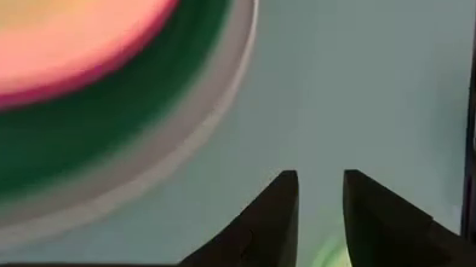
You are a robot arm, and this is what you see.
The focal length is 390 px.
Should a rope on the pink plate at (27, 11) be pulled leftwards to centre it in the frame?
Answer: No.
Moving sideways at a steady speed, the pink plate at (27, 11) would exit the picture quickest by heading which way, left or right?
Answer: Left.
